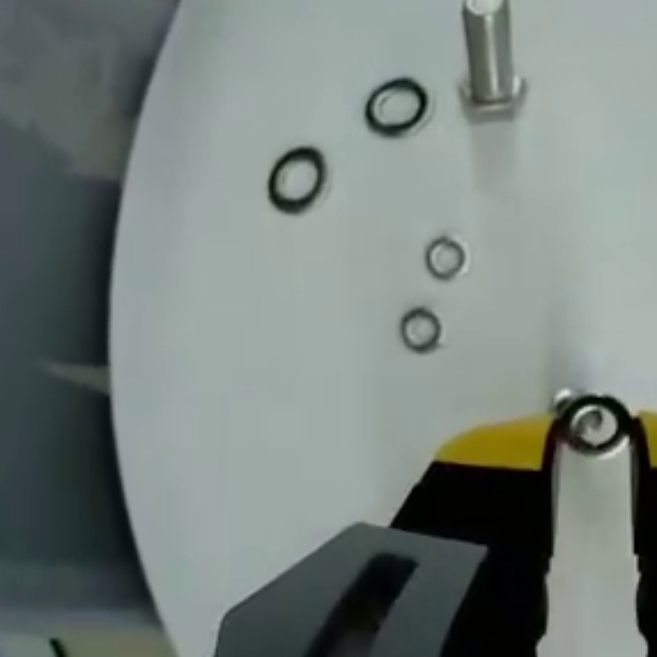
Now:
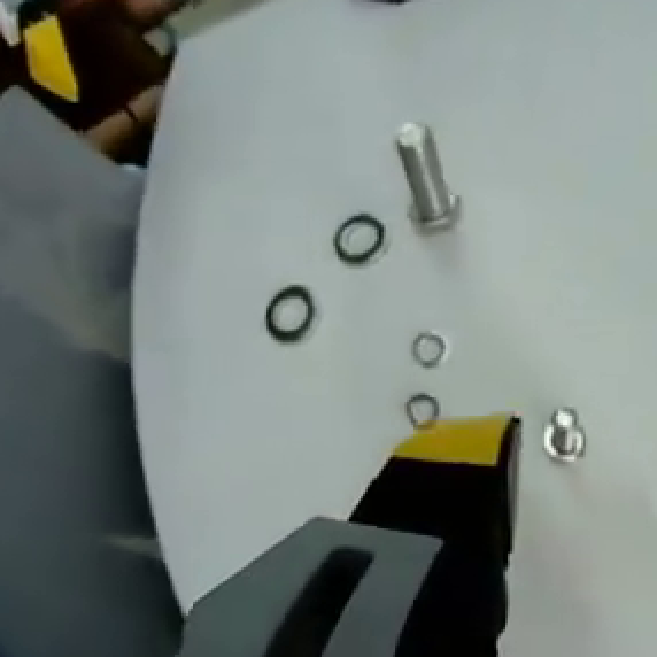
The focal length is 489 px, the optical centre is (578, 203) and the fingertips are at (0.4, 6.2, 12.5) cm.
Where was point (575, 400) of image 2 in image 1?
[601, 359]
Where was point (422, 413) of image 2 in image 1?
[419, 333]
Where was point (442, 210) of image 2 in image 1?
[501, 94]
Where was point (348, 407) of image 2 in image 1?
[338, 302]
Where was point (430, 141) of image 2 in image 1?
[505, 12]
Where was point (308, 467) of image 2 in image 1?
[281, 362]
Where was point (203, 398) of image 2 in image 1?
[186, 258]
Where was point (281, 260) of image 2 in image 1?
[303, 117]
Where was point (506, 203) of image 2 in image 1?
[570, 99]
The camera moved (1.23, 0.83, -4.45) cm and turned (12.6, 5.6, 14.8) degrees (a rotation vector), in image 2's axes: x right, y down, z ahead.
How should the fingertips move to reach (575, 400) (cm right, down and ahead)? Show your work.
Same point in image 1: (601, 359)
Lens distortion: too large to triangulate
Depth ≈ 22.2 cm
Right of the camera ≈ -0.2 cm
Down from the camera ≈ 9.5 cm
From the fingertips = (right, down, depth) − fingertips = (-0.2, 9.5, 22.2) − (0.4, 6.2, 12.5) = (-0.6, 3.3, 9.7) cm
Between the fingers? no
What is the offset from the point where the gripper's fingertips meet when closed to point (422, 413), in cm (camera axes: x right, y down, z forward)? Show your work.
Same point in image 1: (419, 333)
Lens distortion: too large to triangulate
Depth ≈ 21.4 cm
Right of the camera ≈ -7.6 cm
Down from the camera ≈ 10.3 cm
From the fingertips = (right, down, depth) − fingertips = (-7.6, 10.3, 21.4) − (0.4, 6.2, 12.5) = (-8.0, 4.1, 8.9) cm
Between the fingers? no
